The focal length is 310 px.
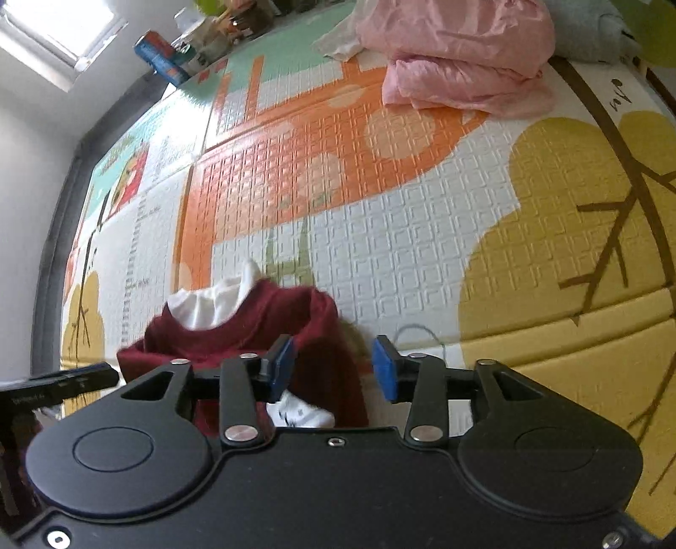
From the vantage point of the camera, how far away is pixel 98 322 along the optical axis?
40.5cm

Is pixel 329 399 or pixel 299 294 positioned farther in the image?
pixel 299 294

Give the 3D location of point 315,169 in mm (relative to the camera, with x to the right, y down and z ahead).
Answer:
(-20, -96, 292)

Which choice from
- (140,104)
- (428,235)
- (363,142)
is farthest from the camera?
(140,104)

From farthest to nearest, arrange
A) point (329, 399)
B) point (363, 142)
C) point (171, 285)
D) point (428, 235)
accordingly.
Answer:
point (171, 285) → point (363, 142) → point (428, 235) → point (329, 399)

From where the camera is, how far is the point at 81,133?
1250 mm

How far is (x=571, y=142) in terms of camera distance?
0.20 meters

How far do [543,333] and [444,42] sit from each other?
247 mm

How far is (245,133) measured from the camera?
374 millimetres

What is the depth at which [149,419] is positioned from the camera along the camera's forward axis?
5.5 centimetres

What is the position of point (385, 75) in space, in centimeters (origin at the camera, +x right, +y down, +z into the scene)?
(5.3, -21.1, 29.5)

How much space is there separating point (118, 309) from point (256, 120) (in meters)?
0.33

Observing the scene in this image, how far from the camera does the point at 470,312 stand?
0.666 ft

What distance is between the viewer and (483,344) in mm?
193

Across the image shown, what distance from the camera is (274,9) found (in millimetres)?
466

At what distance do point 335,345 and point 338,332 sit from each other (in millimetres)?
10

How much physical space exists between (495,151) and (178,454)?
0.27 meters

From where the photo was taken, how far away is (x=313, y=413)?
0.565 feet

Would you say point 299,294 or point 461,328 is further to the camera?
point 299,294

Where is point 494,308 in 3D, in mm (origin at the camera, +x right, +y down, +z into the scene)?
(108, 26, 196)

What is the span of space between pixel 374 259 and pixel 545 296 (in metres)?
0.13

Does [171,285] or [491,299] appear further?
[171,285]

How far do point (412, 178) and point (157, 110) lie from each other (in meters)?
0.62
